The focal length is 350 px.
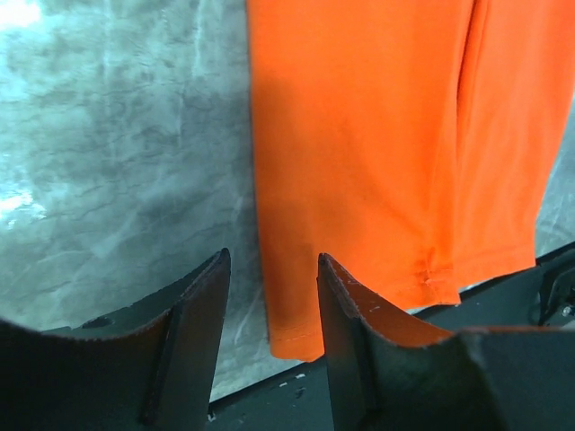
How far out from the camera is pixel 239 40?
129mm

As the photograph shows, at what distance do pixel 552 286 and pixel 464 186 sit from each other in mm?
185

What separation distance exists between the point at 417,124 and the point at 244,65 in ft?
0.304

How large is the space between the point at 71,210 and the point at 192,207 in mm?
42

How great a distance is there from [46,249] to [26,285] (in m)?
0.014

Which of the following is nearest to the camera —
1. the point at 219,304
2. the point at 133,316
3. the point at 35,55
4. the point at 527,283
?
the point at 133,316

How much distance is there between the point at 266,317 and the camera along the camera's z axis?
174 millimetres

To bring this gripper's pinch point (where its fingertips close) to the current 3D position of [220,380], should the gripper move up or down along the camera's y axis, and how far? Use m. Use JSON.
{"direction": "down", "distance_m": 0.062}

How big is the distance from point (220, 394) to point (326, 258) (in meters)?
0.096

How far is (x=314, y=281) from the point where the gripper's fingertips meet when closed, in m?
0.034

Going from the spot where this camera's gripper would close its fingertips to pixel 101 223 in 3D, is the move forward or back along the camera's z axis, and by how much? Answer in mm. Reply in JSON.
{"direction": "back", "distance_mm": 24}

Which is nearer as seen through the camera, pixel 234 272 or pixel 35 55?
pixel 35 55

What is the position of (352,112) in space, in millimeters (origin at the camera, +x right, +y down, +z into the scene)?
(30, -47, 158)

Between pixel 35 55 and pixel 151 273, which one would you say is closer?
pixel 35 55

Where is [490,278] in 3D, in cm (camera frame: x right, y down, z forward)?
(15.9, 4.7, 27.0)

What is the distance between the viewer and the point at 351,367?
0.073 m

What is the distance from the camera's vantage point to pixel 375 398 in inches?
2.37

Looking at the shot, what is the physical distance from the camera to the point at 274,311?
16.9cm

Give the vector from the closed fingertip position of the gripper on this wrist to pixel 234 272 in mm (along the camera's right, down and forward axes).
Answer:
(-17, 7, 8)

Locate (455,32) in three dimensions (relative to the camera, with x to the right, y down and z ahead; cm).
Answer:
(8.0, -8.7, 16.4)

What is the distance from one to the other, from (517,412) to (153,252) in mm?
130

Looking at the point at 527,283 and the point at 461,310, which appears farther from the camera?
the point at 527,283

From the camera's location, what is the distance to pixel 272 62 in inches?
5.31

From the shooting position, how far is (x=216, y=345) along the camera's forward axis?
12.4cm

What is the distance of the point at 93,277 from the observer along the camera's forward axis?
0.424ft

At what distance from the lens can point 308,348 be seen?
18.1 centimetres

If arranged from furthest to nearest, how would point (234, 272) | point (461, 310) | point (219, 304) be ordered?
1. point (461, 310)
2. point (234, 272)
3. point (219, 304)
